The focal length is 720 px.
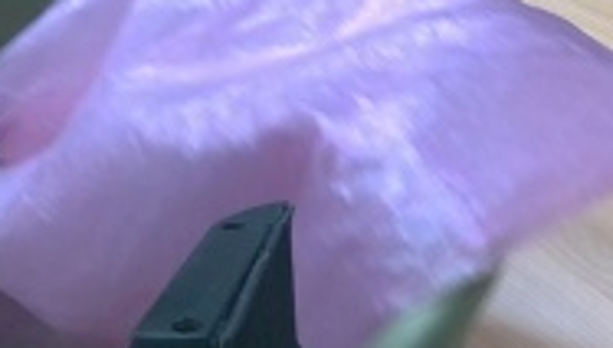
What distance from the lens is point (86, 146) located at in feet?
0.642

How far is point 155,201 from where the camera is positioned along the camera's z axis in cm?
19.1

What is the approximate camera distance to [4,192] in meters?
0.207

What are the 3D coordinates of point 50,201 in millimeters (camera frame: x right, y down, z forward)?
(-67, 8, 201)

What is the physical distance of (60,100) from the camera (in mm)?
219

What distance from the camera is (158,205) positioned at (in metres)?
0.191

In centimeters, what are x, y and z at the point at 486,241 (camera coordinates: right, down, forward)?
(3.7, 1.4, 14.3)

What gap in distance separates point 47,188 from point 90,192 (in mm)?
13

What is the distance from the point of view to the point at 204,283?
80mm

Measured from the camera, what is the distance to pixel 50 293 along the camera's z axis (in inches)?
8.20

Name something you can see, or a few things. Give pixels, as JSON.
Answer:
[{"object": "pink bag", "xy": [349, 119]}]

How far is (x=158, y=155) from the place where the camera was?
0.187 m

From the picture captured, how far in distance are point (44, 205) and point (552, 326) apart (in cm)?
24.2
